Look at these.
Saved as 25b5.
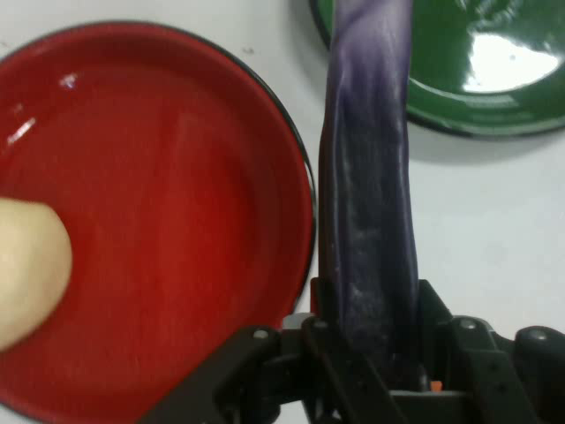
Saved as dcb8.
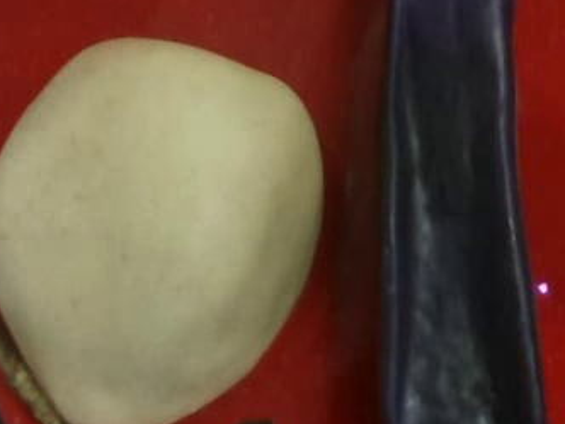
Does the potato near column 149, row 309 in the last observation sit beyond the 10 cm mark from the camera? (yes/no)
yes
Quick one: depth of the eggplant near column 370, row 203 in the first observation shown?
17.6 cm
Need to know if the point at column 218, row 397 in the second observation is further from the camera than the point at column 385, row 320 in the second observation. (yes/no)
yes
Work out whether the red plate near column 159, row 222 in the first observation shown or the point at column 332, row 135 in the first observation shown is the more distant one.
the red plate near column 159, row 222 in the first observation shown
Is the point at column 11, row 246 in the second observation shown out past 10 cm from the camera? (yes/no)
yes
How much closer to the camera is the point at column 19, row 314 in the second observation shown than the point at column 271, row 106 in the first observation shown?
8.4 cm
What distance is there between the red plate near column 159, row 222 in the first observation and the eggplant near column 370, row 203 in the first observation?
18.9 cm
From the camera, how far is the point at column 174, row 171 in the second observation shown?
20.7 cm
